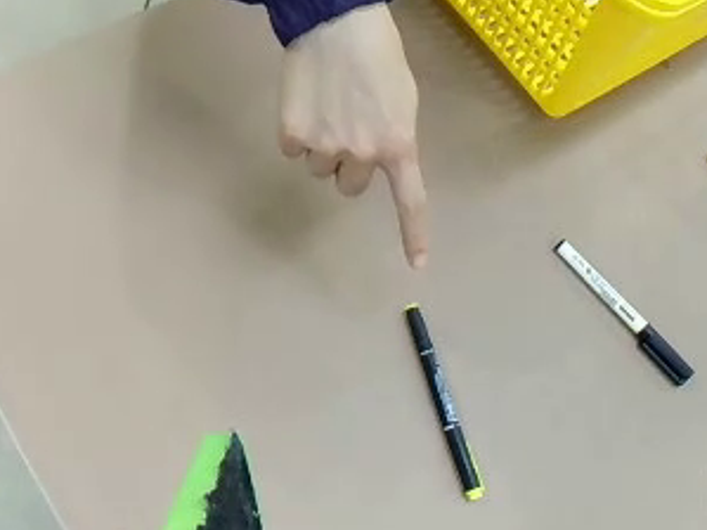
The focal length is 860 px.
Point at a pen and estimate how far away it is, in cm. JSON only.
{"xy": [651, 341], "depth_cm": 59.5}
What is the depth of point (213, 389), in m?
0.51
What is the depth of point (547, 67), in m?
0.64
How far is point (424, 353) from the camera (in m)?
0.55
